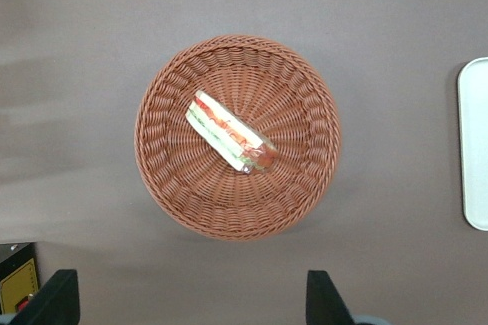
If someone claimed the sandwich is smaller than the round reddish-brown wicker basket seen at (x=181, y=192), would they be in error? No
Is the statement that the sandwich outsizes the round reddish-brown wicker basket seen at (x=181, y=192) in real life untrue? Yes
